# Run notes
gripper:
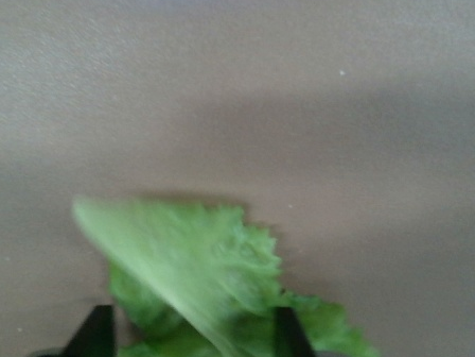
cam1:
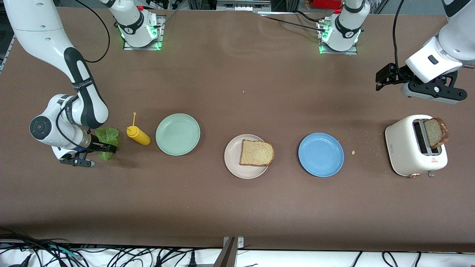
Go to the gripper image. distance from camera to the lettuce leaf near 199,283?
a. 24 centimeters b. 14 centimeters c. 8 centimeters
b
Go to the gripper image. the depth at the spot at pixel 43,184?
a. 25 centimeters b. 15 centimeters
b
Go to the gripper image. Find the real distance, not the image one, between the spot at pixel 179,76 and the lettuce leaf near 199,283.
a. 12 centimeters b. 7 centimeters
b
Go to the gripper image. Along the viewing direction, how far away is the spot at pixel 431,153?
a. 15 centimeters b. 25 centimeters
a
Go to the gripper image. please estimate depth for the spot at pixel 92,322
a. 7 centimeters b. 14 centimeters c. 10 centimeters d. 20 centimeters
b
